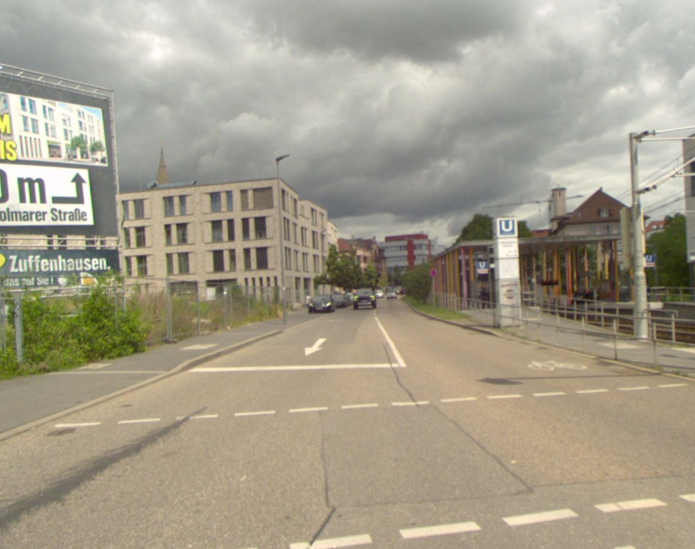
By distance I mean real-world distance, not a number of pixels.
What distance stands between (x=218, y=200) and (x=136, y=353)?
5656 centimetres

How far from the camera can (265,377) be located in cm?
1154

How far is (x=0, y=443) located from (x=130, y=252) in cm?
6733

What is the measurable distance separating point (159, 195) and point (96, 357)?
5911 cm

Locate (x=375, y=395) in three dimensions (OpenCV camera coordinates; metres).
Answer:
(0.47, 1.97, 9.30)

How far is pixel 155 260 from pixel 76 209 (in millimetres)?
55295

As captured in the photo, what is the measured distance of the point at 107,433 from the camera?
7.36 metres

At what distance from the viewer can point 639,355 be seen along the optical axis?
13.8m

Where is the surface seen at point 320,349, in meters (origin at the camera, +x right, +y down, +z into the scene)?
(-0.75, 2.17, 16.52)

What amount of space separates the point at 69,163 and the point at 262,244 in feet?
163

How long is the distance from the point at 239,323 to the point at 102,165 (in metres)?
11.8

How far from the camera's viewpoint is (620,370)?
11126 millimetres

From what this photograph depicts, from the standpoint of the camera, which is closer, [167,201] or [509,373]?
[509,373]

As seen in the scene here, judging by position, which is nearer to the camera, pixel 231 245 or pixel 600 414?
pixel 600 414

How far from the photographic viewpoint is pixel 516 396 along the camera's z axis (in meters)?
9.03

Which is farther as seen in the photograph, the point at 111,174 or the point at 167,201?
the point at 167,201

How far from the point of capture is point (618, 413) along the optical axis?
7482 mm

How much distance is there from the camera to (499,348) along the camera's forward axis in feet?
52.1

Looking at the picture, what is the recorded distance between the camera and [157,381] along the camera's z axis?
36.8ft

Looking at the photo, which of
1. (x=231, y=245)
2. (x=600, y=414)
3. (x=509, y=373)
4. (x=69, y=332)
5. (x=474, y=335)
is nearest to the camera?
(x=600, y=414)

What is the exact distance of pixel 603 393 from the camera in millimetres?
8912

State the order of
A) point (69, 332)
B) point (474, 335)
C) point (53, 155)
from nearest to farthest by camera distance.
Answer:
point (69, 332) < point (53, 155) < point (474, 335)

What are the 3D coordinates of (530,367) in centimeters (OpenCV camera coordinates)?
(397, 201, 1221)
